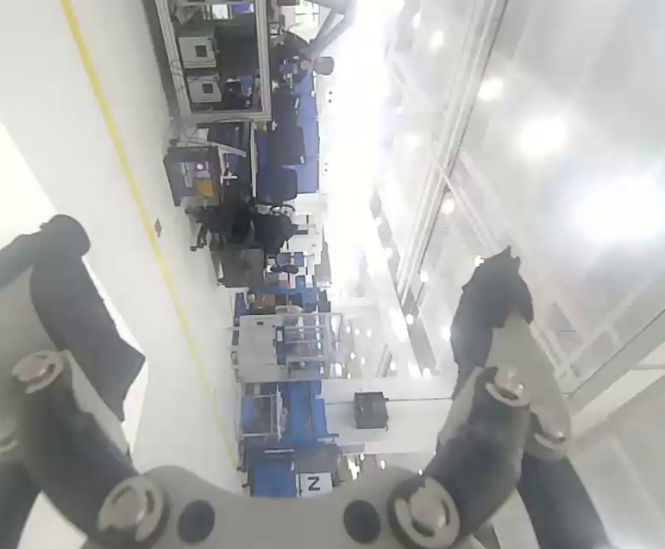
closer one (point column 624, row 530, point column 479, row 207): point column 624, row 530
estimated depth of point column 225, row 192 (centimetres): 389
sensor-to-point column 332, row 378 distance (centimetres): 686
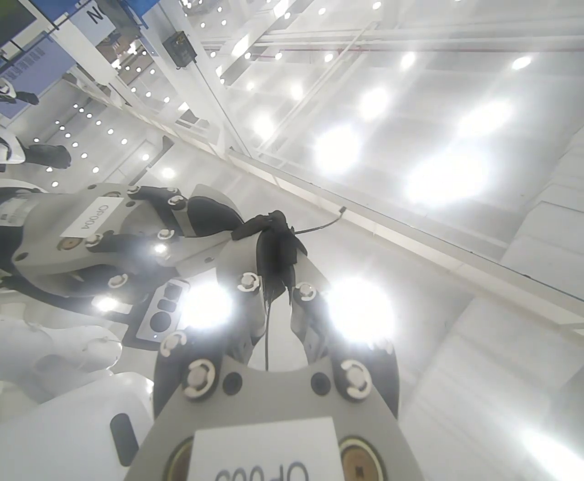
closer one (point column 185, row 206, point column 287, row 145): point column 185, row 206
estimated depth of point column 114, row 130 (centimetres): 544
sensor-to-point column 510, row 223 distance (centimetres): 284
